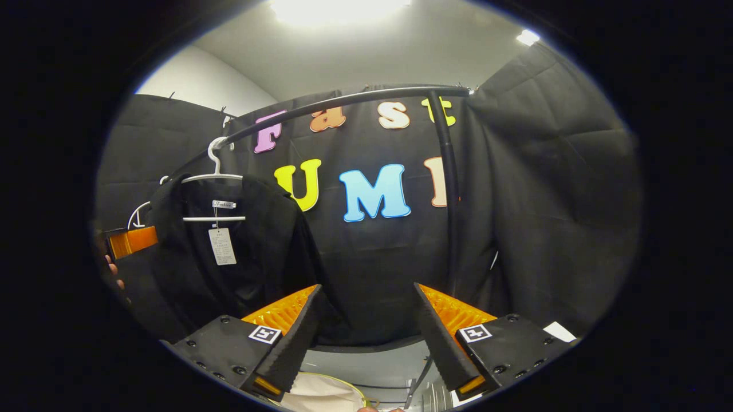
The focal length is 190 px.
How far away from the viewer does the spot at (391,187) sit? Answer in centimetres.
100.1 centimetres

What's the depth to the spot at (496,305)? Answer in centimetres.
67.2 centimetres

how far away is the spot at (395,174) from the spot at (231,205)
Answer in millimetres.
853 millimetres

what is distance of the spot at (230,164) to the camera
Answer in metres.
0.996 metres

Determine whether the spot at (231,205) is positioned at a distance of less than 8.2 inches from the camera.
No

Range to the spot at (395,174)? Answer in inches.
39.7 inches

